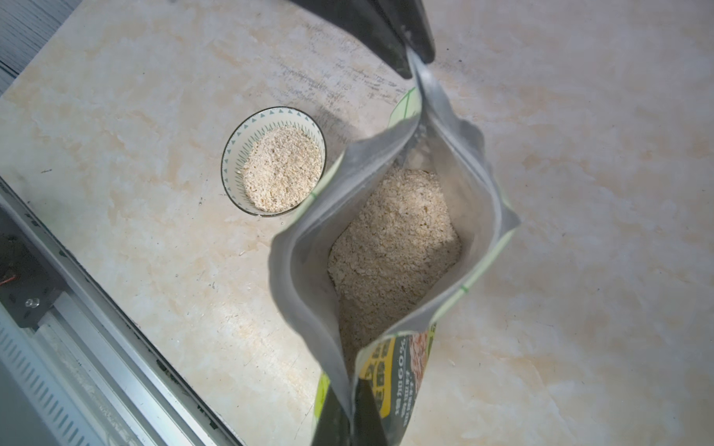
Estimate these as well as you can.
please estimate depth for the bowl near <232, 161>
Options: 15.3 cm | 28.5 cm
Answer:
28.5 cm
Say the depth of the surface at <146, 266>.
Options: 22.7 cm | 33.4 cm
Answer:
33.4 cm
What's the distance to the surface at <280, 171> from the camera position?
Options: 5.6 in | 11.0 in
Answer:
11.0 in
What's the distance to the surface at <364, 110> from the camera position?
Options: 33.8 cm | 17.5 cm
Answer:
33.8 cm
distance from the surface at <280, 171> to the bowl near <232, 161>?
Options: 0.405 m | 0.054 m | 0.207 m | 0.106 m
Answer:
0.054 m
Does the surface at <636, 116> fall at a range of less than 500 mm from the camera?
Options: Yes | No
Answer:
Yes
